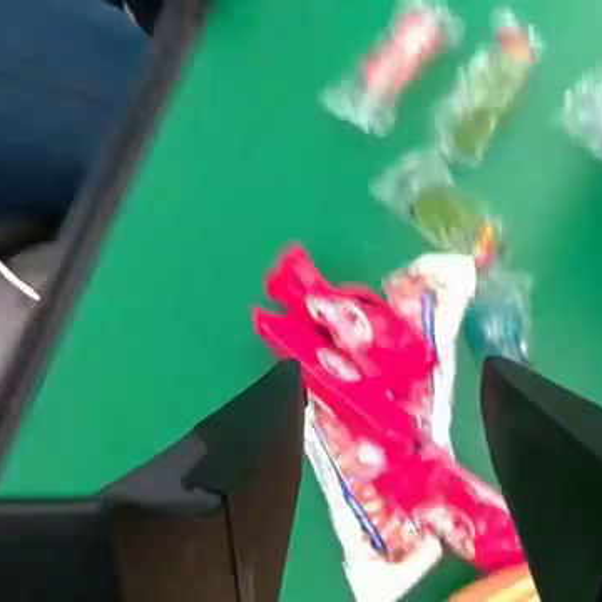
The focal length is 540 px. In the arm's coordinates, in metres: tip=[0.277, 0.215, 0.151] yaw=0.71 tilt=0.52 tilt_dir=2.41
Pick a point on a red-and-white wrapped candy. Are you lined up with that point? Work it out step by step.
Red-and-white wrapped candy: pixel (375, 385)
Where the gripper would land: (386, 388)
Gap right in the image ≈ -0.005 m
Gap up in the image ≈ 0.002 m
Image right, in the arm's axes = (cos(yaw), sin(yaw)) = (cos(0.71), sin(0.71)) = (0.758, 0.652)
Image up, in the arm's axes = (-sin(yaw), cos(yaw)) = (-0.652, 0.758)
Move = gap right × image right + gap up × image up = -0.005 × (0.758, 0.652) + 0.002 × (-0.652, 0.758) = (-0.005, -0.002) m
Target = tip + move = (0.277, 0.215) + (-0.005, -0.002) = (0.272, 0.213) m
Distance to move = √((-0.005)² + (-0.002)²) = 0.005 m
Lined up (within 0.02 m)? 0.005 < 0.02, so yes
